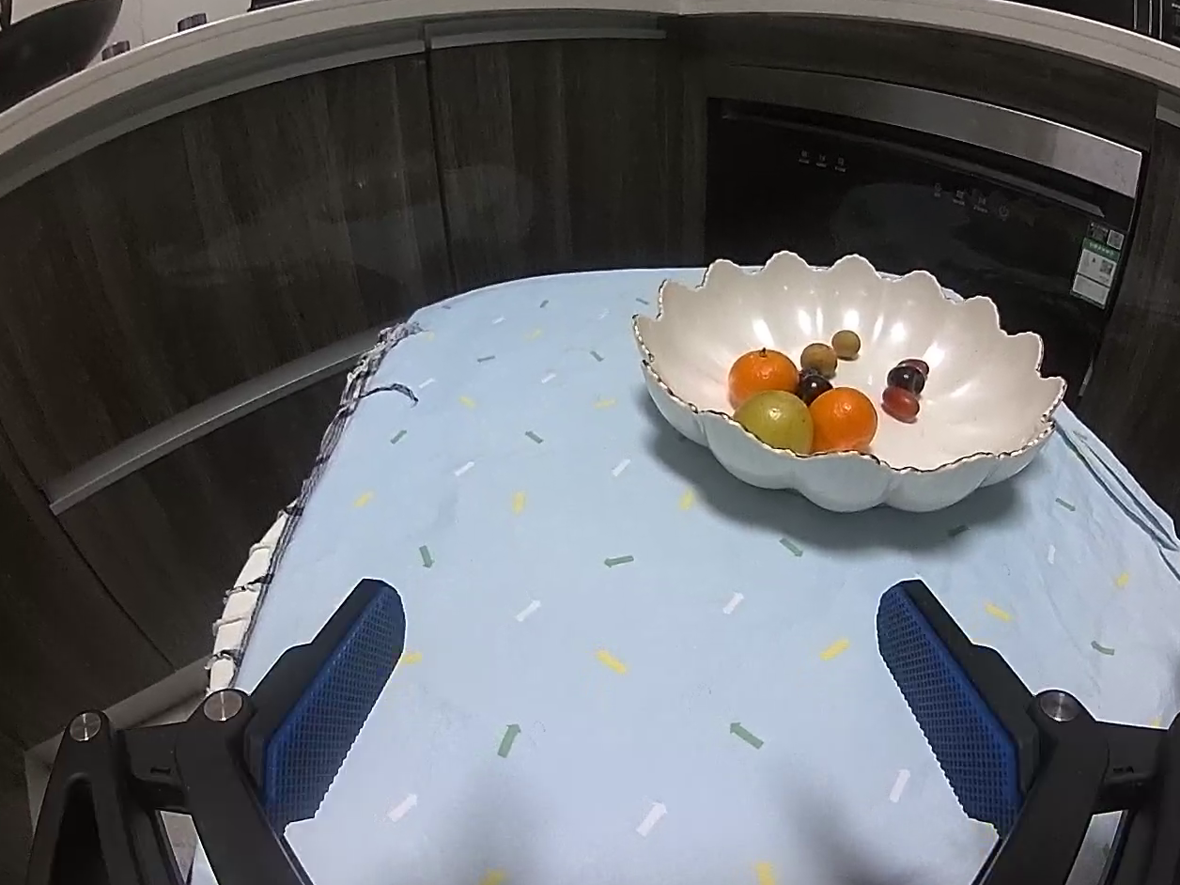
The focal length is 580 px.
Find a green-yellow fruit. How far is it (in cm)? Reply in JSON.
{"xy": [780, 419], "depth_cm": 30.9}
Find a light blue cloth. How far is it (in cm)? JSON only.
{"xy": [718, 800], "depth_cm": 18.4}
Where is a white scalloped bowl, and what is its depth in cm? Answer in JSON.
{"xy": [988, 402], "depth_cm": 36.2}
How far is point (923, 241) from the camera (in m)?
0.61
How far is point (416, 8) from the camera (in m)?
0.46
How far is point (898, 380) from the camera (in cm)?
38.4
